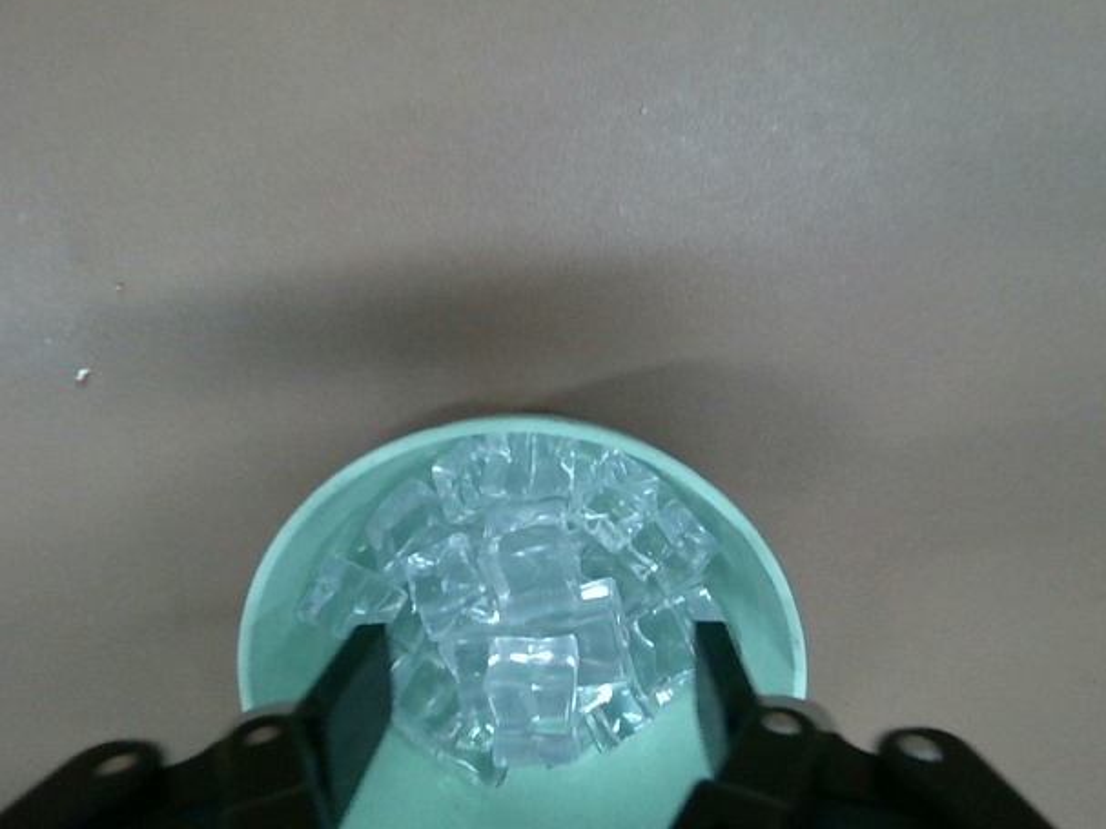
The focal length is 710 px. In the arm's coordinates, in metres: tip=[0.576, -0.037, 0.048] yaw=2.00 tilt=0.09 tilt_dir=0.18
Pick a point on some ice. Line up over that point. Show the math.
Ice: at (518, 618)
Where the gripper would land: (548, 595)
Gap right in the image ≈ -0.009 m
Gap up in the image ≈ -0.007 m
Image right, in the arm's axes = (cos(yaw), sin(yaw)) = (cos(2.00), sin(2.00)) = (-0.416, 0.909)
Image up, in the arm's axes = (-sin(yaw), cos(yaw)) = (-0.909, -0.416)
Move = gap right * image right + gap up * image up = -0.009 * (-0.416, 0.909) + (-0.007) * (-0.909, -0.416) = (0.010, -0.005) m
Target = tip + move = (0.576, -0.037) + (0.010, -0.005) = (0.586, -0.042) m
Distance to move = sqrt(0.010^2 + (-0.005)^2) = 0.011 m
Already lined up (within 0.02 m)? 0.011 < 0.02, so yes
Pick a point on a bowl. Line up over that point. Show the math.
Bowl: at (292, 594)
Where the gripper would land: (548, 595)
Gap right in the image ≈ -0.063 m
Gap up in the image ≈ 0.009 m
Image right, in the arm's axes = (cos(yaw), sin(yaw)) = (cos(2.00), sin(2.00)) = (-0.416, 0.909)
Image up, in the arm's axes = (-sin(yaw), cos(yaw)) = (-0.909, -0.416)
Move = gap right * image right + gap up * image up = -0.063 * (-0.416, 0.909) + 0.009 * (-0.909, -0.416) = (0.018, -0.061) m
Target = tip + move = (0.576, -0.037) + (0.018, -0.061) = (0.594, -0.098) m
Distance to move = sqrt(0.018^2 + (-0.061)^2) = 0.064 m
Already lined up (within 0.02 m)? 0.064 >= 0.02, so no
